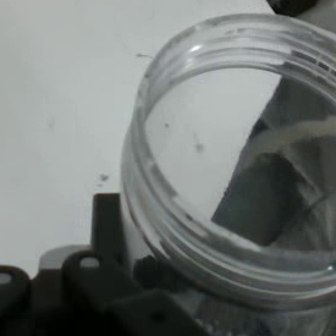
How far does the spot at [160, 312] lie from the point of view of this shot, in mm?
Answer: 119 mm
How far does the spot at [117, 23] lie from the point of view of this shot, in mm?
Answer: 649 mm
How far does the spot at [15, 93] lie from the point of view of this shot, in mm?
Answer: 534 mm
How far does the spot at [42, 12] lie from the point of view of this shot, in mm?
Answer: 580 mm
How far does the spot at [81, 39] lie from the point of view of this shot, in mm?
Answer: 606 mm
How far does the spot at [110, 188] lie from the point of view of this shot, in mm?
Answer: 579 mm
